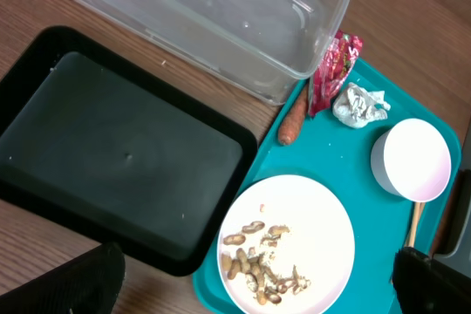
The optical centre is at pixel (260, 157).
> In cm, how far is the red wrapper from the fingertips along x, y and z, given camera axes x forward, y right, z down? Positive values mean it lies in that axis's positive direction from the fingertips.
(30.7, 9.7, -14.4)
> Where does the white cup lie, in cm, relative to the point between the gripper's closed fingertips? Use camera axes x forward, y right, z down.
(34.3, 23.6, -3.4)
